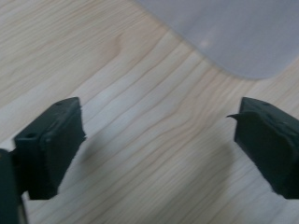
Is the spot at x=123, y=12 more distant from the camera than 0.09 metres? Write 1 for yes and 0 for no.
1
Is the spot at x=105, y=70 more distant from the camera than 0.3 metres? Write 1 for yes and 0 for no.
0
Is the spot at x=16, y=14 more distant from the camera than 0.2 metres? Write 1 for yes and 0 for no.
0
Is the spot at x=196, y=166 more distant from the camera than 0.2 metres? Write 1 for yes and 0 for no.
0
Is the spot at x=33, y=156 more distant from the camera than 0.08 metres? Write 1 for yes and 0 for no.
0
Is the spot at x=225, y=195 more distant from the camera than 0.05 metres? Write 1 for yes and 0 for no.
1
